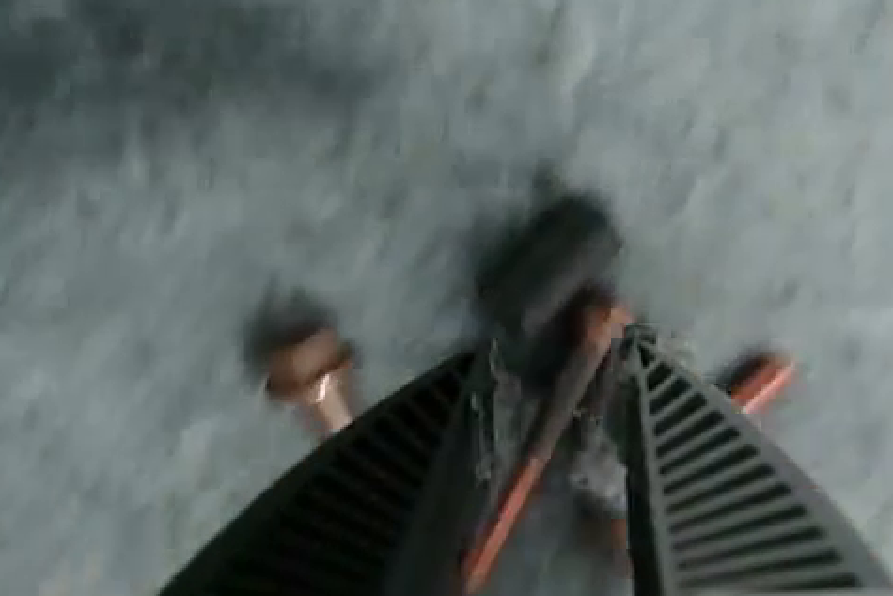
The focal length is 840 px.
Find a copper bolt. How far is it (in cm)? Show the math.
Pixel: (309, 371)
Edges: (267, 379), (350, 382)
Span in the image = √((350 − 267)² + (382 − 379)²) = 83 px
Physical span ≈ 1.6 cm
Depth = focal length × physical span / span in the image = 840 × 1.6 / 83 = 16.2 cm
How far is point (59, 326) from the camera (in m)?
0.154
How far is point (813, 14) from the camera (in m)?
0.245
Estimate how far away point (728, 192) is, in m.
0.227
